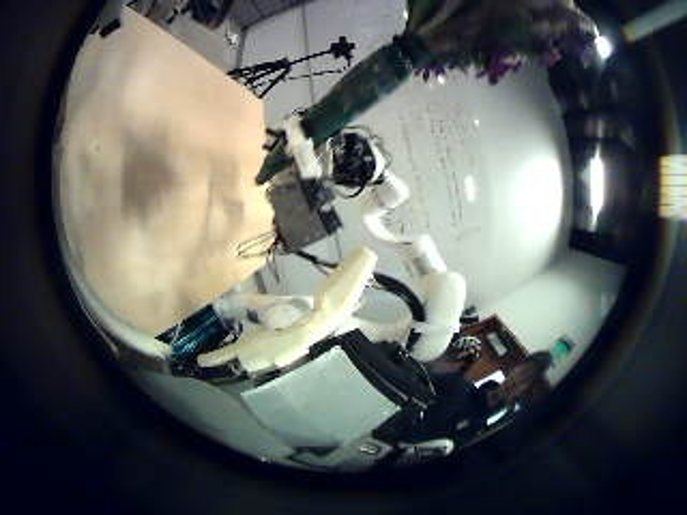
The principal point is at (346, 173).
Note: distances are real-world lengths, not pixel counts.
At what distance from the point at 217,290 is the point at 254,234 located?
0.250 meters

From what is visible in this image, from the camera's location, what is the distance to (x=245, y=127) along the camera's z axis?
58.3 cm

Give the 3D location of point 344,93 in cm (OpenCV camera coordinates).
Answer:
(-0.1, -7.4, 14.1)

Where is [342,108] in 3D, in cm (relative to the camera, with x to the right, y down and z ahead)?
(-0.3, -6.2, 14.8)

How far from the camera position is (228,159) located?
0.478 metres

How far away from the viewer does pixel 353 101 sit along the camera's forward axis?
0.142 meters

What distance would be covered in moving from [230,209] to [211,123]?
0.287 m

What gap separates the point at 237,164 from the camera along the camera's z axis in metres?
0.519

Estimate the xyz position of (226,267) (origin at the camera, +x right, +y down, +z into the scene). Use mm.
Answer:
(-375, 293, 388)

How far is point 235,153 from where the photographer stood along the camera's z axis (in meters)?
0.511

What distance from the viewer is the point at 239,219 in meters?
0.490

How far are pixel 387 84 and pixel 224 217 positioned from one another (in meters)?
0.561

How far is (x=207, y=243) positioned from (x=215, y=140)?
316mm

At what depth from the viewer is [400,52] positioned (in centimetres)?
11.6

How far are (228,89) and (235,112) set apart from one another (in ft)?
0.319

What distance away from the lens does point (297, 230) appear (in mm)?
161

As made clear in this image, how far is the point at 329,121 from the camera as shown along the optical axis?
0.158 m
